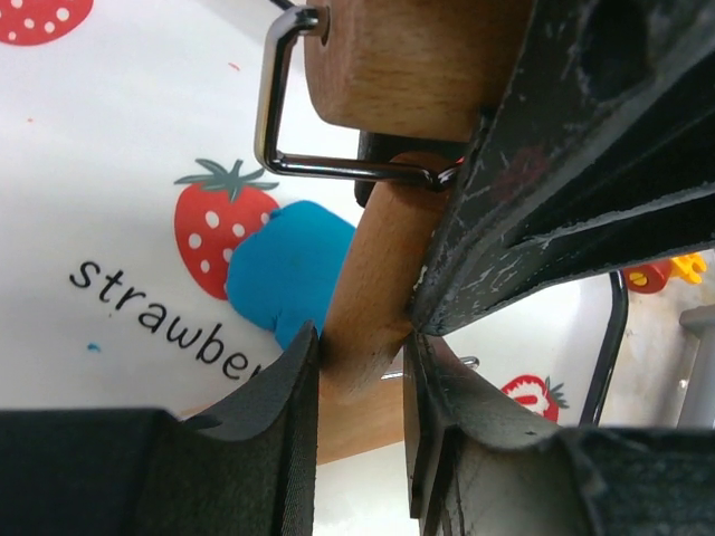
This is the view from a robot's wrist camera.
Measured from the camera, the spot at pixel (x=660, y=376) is 0.272 m away.
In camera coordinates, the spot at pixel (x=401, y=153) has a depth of 0.092 m.
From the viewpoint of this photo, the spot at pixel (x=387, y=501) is 0.201 m away.
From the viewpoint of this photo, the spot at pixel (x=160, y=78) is 0.224 m away.
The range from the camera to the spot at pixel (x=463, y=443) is 0.062 m.
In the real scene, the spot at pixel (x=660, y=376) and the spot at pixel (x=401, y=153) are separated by 0.259 m, point to point.
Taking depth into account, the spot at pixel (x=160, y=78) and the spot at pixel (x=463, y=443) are 0.222 m apart.
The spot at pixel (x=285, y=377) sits 0.097 m from the camera.
